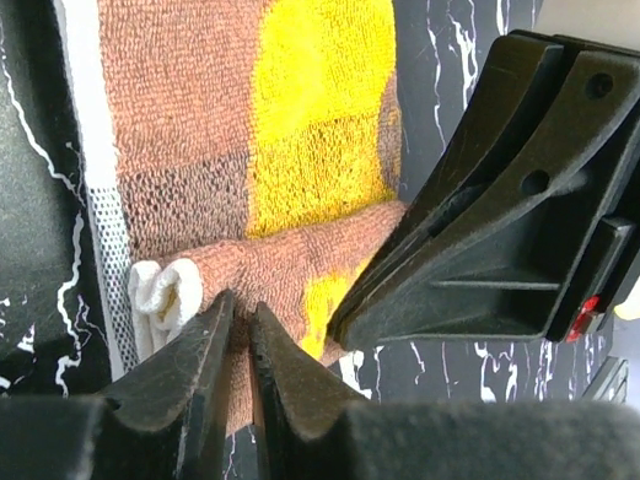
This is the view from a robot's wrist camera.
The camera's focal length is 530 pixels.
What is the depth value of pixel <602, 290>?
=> 206 mm
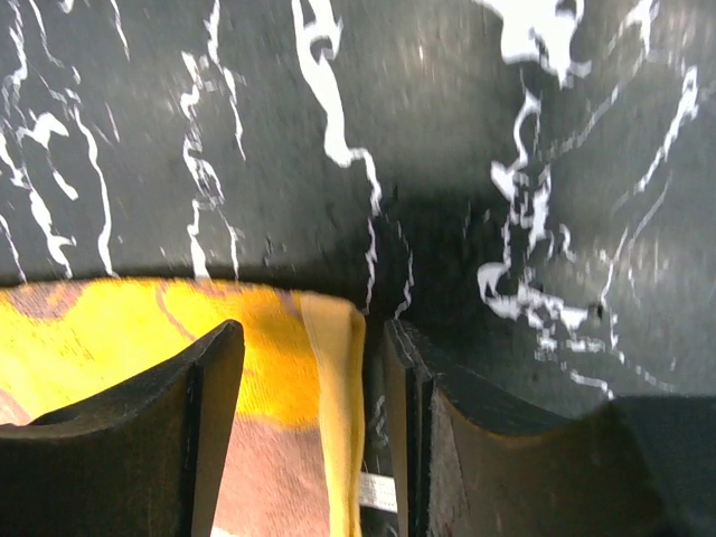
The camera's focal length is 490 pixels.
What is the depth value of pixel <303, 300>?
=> 156 mm
